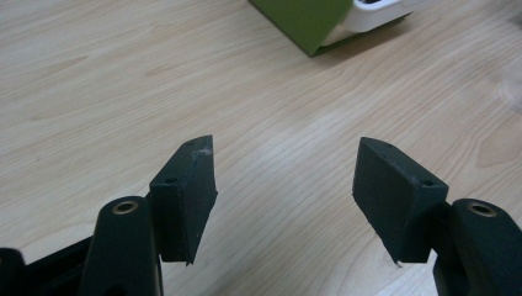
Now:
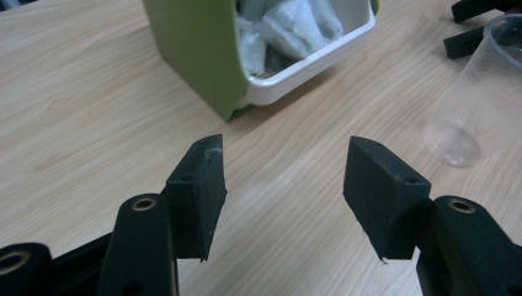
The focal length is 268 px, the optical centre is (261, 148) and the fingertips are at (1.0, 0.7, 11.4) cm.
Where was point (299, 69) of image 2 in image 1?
[396, 2]
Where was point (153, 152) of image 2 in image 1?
[245, 72]
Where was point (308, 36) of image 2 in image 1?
out of view
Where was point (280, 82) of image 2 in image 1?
[379, 9]
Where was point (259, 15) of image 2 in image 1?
out of view
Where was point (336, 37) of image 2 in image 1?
out of view
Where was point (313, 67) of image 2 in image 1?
[407, 3]
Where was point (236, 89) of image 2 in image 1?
[336, 14]
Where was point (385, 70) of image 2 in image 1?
[460, 31]
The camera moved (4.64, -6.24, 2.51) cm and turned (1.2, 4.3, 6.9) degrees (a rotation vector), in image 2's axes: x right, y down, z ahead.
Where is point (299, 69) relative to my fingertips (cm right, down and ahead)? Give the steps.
Same point in image 1: (396, 2)
Lens distortion: small
Without the rotation = (396, 2) rotated by (-1.2, -4.3, -6.9) degrees = (353, 0)
Parallax in y = 0 - 69 = -69 px
Pixels from centre = 0 - 148 = -148 px
Depth = (focal length × move down - pixels from centre × move ahead) / parallax = (268 × (-6.24) - (-148) × 2.51) / (-69) = (-1672.32 - (-371.48)) / (-69) = -1300.84 / (-69) = 18.9 cm
Right of the camera = (x - centre x) × depth / focal length = (299 - 261) × 18.9 / 268 = 2.7 cm
Down from the camera = (y - centre y) × depth / focal length = (69 - 148) × 18.9 / 268 = -5.6 cm
Offset = (right, down, depth) - fingertips = (2.7, -5.6, 18.9) - (1.0, 0.7, 11.4) = (1.7, -6.3, 7.5) cm
Would closing now pinch that exact spot? no
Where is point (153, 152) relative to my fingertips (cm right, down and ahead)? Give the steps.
Same point in image 1: (245, 72)
Lens distortion: small
Without the rotation = (245, 72) rotated by (-1.2, -4.3, -6.9) degrees = (216, 81)
Parallax in y = 81 - 152 = -71 px
Pixels from centre = 81 - 148 = -67 px
Depth = (focal length × move down - pixels from centre × move ahead) / parallax = (268 × (-6.24) - (-67) × 2.51) / (-71) = (-1672.32 - (-168.17)) / (-71) = -1504.15 / (-71) = 21.2 cm
Right of the camera = (x - centre x) × depth / focal length = (153 - 261) × 21.2 / 268 = -8.5 cm
Down from the camera = (y - centre y) × depth / focal length = (152 - 148) × 21.2 / 268 = 0.3 cm
Offset = (right, down, depth) - fingertips = (-8.5, 0.3, 21.2) - (1.0, 0.7, 11.4) = (-9.5, -0.4, 9.8) cm
Would closing now pinch that exact spot? no
